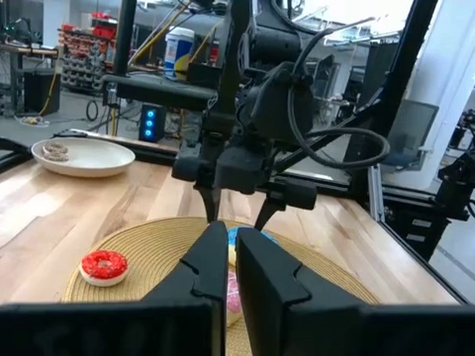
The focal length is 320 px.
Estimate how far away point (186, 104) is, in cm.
98.1
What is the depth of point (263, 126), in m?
0.319
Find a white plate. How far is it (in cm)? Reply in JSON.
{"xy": [100, 158], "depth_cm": 69.0}
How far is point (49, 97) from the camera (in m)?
3.628
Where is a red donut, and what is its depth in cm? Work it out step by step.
Pixel: (105, 263)
Edges: (80, 268), (127, 268)
Span in the image = 127 - 80 = 47 px
Physical span: about 4.6 cm
Distance = focal length * physical span / span in the image = 320 * 4.6 / 47 = 31.3 cm
